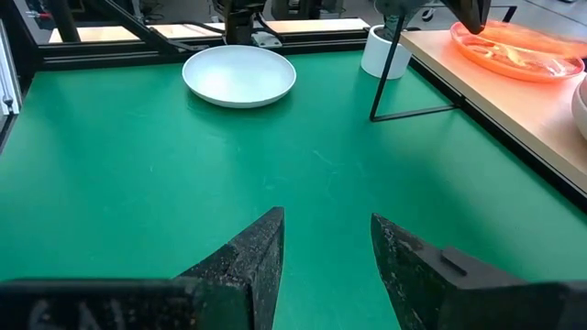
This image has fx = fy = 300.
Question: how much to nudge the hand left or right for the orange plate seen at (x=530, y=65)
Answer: right by 26.3 centimetres

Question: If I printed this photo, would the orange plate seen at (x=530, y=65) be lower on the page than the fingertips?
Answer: no

